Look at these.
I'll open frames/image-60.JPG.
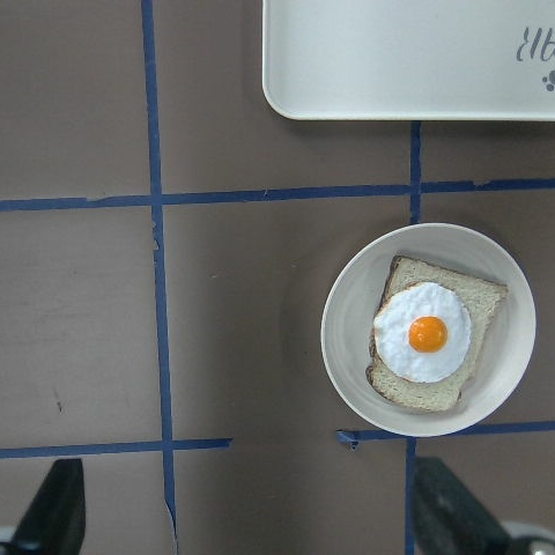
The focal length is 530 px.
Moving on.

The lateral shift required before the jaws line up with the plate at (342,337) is five inches to the right.
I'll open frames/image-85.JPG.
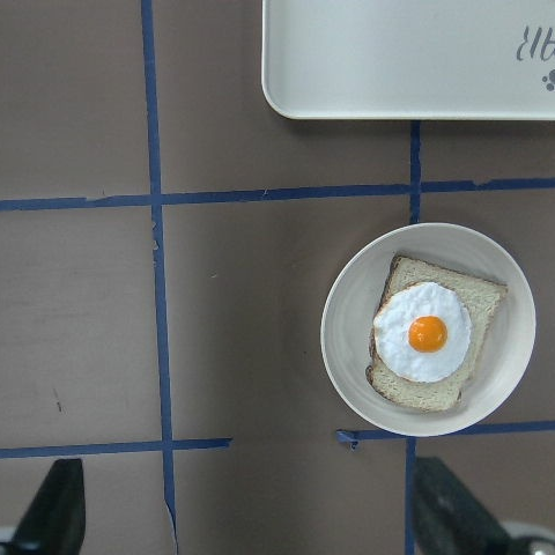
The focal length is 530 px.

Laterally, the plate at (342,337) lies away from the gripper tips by five inches to the right.
